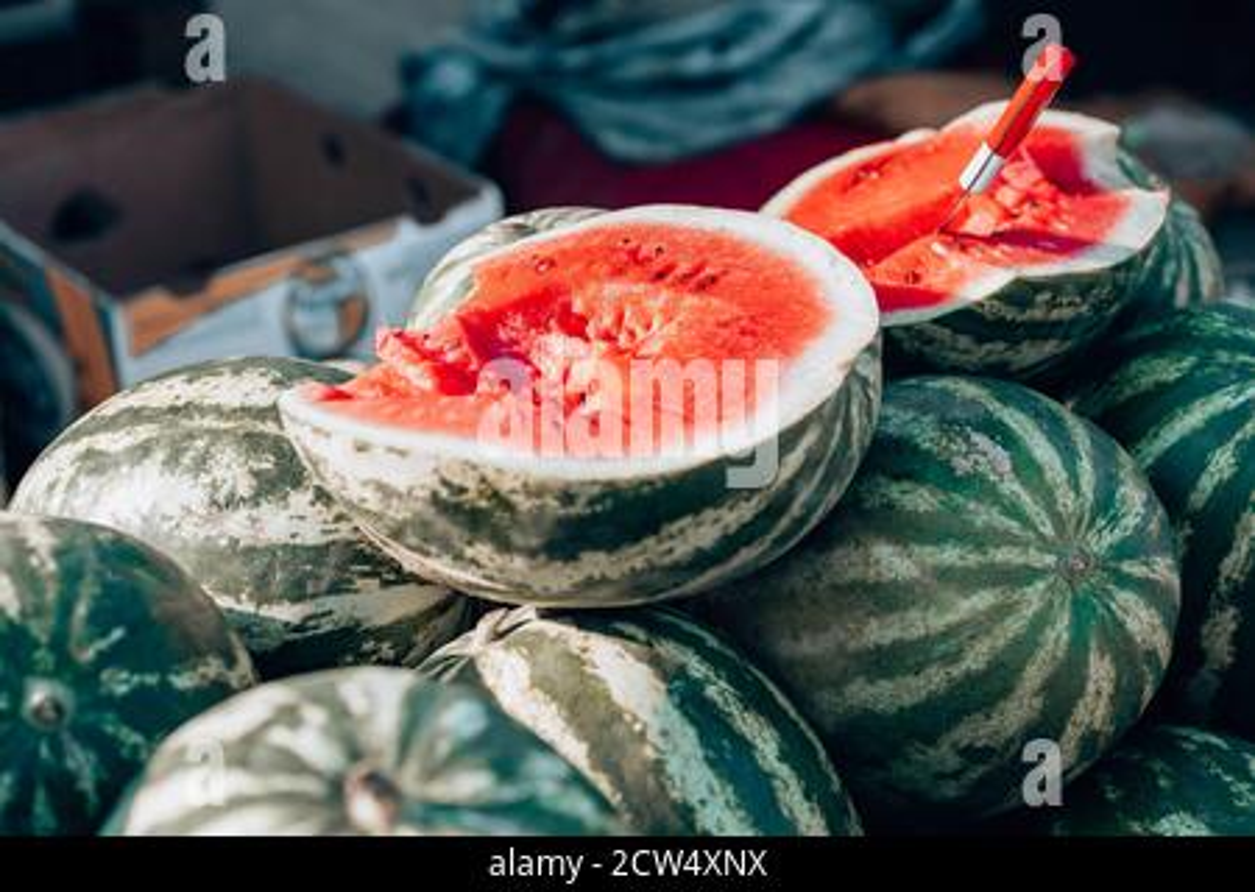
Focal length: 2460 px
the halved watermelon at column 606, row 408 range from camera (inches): 47
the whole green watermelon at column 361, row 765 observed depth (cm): 104
